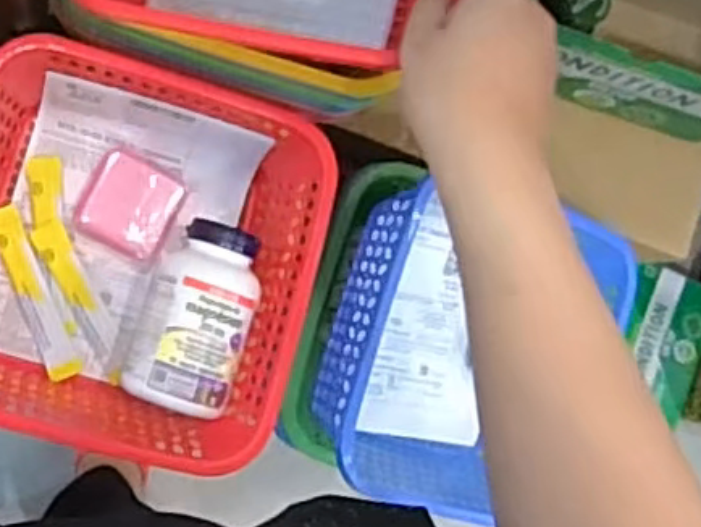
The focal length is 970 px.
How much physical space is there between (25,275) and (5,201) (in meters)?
0.05

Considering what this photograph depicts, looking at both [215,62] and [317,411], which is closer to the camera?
[215,62]

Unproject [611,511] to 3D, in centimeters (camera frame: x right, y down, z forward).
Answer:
(9.7, 9.4, 39.7)

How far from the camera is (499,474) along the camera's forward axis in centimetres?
43.0

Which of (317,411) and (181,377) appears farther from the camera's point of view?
(317,411)

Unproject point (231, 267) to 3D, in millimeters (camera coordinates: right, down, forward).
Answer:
(-74, 2, 598)

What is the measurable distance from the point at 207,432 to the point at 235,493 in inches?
28.98

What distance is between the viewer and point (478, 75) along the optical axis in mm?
448

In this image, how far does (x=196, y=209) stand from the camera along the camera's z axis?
64.4 centimetres

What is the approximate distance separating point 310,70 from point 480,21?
12.9 cm

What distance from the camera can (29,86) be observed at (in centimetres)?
58.8

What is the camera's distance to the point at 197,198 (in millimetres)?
641

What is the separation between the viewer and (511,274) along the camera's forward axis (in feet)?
1.40

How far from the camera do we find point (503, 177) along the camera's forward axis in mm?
440

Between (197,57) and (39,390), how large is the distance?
0.739 feet

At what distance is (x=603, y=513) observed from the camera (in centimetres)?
39.8

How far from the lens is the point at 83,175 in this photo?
61.6 centimetres

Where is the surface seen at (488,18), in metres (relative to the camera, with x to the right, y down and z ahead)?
(0.062, -0.113, 0.455)

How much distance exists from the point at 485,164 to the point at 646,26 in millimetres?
408

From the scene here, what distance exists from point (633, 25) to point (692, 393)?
0.77 m
